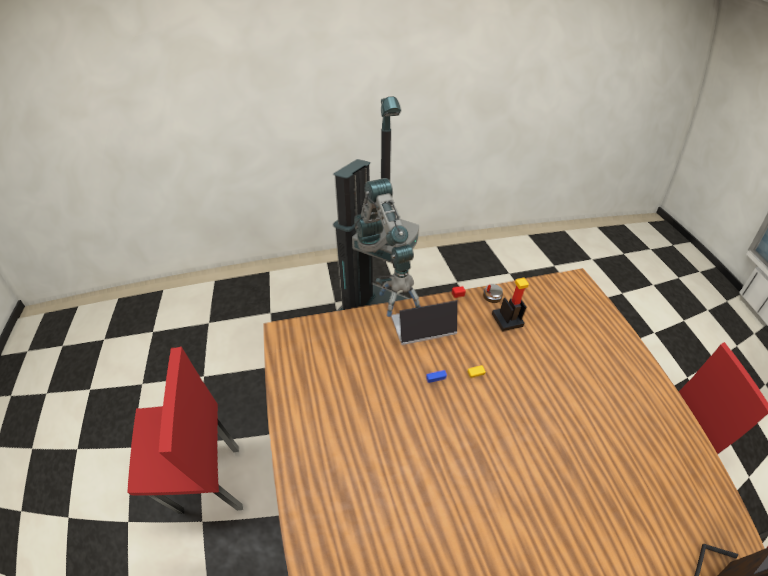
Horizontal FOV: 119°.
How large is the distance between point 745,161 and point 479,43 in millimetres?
3372

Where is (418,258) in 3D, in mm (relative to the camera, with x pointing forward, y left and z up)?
(3213, -300, 257)

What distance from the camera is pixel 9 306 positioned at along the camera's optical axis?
2452 millimetres

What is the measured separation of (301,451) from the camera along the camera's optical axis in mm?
1218

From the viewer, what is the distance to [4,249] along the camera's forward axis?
2226 mm

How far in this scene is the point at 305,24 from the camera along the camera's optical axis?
6.563 ft

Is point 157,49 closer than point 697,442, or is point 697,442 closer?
point 697,442

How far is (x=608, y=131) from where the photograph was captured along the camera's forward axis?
309.7cm

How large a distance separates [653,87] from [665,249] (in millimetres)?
1855

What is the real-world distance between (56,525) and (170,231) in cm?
244.4

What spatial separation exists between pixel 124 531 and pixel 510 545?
202.4 cm

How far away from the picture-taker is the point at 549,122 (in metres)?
2.920

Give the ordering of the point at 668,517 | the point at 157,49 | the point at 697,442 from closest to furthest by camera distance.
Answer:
the point at 668,517
the point at 697,442
the point at 157,49

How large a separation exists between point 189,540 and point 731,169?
19.360 ft

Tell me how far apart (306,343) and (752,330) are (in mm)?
4317

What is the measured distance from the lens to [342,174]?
1.745 metres

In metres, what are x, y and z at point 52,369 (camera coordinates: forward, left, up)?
(2.168, 2.761, -0.679)

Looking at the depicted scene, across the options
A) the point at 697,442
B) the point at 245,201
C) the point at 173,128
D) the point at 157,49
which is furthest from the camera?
the point at 245,201

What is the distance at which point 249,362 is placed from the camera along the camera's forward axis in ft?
7.802

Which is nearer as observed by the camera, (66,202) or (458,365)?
(458,365)

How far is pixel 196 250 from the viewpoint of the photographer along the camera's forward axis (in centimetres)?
295.5

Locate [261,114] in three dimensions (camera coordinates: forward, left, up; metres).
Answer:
(2.359, 0.876, 1.241)

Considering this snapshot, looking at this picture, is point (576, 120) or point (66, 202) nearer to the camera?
point (66, 202)
